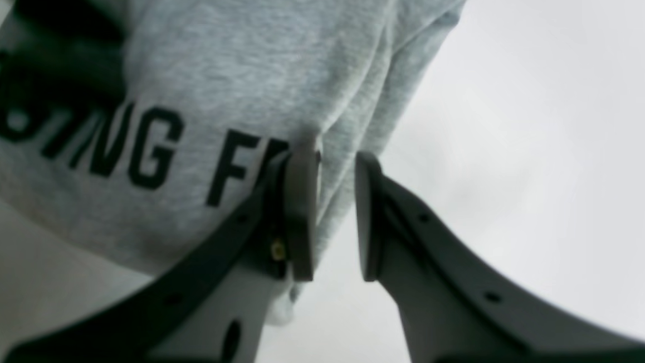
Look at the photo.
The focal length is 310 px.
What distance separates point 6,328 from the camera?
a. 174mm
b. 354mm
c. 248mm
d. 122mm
a.
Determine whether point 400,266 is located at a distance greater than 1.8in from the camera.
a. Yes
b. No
a.
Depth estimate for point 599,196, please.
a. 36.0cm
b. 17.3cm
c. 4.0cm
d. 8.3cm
b.
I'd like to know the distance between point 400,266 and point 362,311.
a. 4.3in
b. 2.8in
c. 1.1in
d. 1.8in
a.
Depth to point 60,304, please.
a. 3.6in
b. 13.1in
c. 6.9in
c.
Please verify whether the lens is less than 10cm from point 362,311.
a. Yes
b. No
b.
